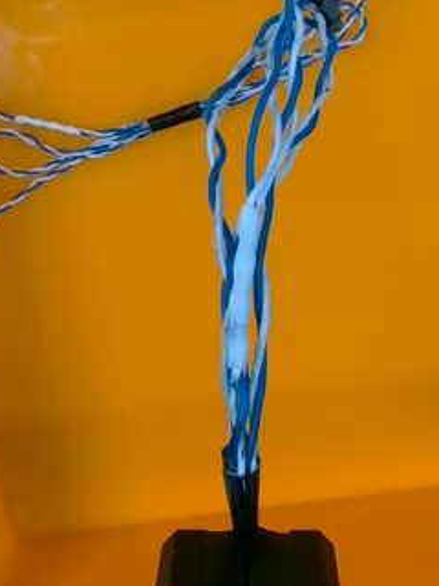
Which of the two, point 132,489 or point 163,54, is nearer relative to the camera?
point 163,54

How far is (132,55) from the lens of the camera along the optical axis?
242 mm

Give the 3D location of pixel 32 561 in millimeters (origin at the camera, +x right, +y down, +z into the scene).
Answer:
(-72, 102, 294)

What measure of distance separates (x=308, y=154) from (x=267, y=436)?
0.111 meters

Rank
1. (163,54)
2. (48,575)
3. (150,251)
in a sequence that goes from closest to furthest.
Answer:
(163,54) < (150,251) < (48,575)

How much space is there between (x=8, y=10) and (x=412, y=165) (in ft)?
0.494

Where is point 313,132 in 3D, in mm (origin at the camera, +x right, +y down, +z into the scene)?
(33, -56, 249)

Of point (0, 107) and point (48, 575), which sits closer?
point (0, 107)

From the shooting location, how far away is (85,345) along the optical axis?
27.7 centimetres

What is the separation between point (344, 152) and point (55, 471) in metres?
0.166

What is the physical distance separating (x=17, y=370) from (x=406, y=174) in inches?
6.38

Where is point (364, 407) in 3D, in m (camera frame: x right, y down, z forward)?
(0.056, 0.043, 0.283)

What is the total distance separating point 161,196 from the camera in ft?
0.847

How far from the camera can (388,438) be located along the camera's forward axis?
0.943 feet

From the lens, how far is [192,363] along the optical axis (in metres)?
0.278

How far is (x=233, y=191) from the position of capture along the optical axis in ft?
0.851

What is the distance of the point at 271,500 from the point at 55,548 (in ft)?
0.283

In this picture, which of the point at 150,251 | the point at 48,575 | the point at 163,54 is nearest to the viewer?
the point at 163,54

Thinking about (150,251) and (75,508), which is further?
(75,508)

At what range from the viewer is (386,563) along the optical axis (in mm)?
265

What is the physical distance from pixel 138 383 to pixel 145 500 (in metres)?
0.050

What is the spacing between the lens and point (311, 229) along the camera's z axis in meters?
0.261

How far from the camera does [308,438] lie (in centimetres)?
28.8
